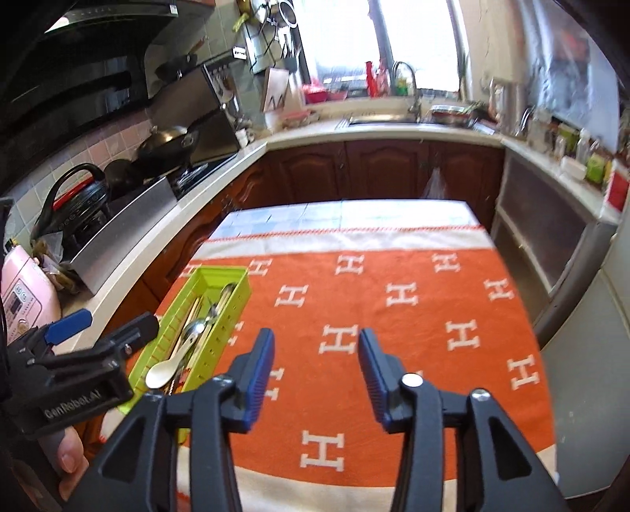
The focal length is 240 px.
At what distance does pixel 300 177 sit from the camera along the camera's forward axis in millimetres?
1059

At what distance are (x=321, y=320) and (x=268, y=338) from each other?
23.6 cm

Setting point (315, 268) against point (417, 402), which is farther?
point (315, 268)

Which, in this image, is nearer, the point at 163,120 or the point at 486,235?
the point at 486,235

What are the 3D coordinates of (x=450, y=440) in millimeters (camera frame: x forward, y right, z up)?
(183, 146, -184)

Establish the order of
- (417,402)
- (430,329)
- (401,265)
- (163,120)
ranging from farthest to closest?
(163,120) → (401,265) → (430,329) → (417,402)

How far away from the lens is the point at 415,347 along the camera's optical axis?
283 mm

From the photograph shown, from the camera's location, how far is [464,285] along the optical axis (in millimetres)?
338

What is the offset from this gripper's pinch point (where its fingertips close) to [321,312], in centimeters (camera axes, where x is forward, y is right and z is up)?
(22.5, 0.7, -2.4)

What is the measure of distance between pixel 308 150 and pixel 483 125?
987 millimetres

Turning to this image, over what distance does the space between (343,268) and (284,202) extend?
0.848m

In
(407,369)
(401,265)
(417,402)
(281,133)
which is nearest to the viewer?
(417,402)

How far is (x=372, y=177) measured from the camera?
99.5 centimetres

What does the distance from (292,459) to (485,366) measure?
0.849 feet

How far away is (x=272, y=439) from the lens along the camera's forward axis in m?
0.224

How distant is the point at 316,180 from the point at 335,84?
0.796 m

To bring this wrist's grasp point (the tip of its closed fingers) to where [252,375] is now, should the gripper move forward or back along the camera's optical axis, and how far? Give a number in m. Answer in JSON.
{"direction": "back", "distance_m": 0.046}

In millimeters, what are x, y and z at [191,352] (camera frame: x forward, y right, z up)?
(305, -182, -118)

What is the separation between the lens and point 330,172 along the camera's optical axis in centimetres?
101.7

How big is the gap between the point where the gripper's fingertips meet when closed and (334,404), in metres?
0.169

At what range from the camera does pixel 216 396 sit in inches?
2.70

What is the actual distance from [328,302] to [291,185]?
0.876 metres

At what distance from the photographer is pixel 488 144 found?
2.409 feet

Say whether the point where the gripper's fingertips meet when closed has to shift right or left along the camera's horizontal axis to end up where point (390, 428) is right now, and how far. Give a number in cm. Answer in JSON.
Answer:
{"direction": "right", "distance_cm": 2.4}

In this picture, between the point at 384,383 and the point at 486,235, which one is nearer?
the point at 384,383

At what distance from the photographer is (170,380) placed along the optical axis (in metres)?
0.279

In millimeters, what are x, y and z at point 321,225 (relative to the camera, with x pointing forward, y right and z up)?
(534, 14, 104)
